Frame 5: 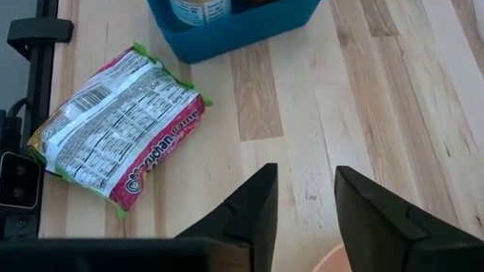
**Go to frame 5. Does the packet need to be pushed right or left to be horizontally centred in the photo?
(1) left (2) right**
(2) right

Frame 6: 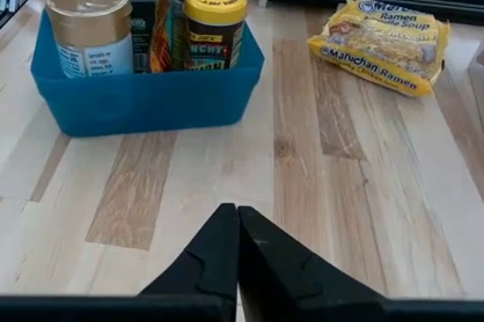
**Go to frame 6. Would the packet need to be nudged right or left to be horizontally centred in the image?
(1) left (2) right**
(1) left

